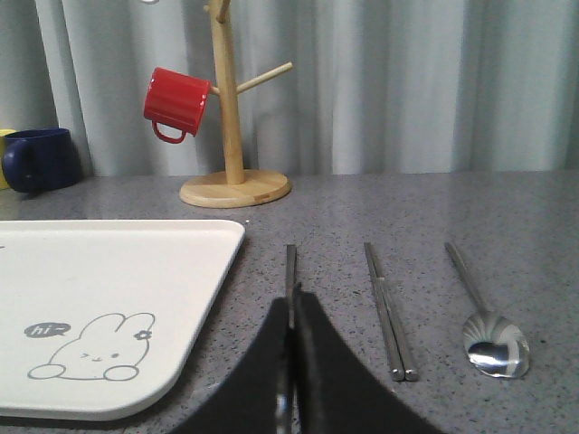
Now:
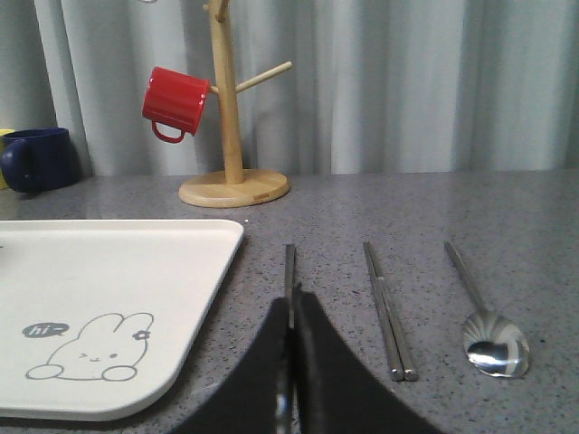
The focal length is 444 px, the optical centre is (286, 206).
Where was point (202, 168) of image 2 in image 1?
[203, 169]
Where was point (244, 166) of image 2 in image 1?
[245, 167]
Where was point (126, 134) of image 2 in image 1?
[127, 134]
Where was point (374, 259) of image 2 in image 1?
[375, 259]
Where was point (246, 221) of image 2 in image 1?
[247, 221]
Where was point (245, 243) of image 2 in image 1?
[246, 244]
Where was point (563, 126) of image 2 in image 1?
[563, 126]
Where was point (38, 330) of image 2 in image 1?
[40, 330]
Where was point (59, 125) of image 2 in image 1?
[60, 125]
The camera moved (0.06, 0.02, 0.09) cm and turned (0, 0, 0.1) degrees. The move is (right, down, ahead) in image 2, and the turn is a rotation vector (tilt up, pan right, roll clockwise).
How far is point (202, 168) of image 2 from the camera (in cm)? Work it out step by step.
Match in image 1: (203, 169)
Lens distortion: small
With the camera's turn undone = (203, 169) rotated by (0, 0, -0.1) degrees = (203, 169)
Shift in x = 203 - 202 = 1 px, too small to triangulate
Estimated depth ~ 70.1 cm
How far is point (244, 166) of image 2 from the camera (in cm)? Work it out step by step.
Match in image 1: (245, 167)
Lens distortion: small
With the camera's turn undone = (245, 167) rotated by (0, 0, -0.1) degrees = (245, 167)
Shift in x = 245 - 244 = 1 px, too small to triangulate
Estimated depth ~ 69.8 cm
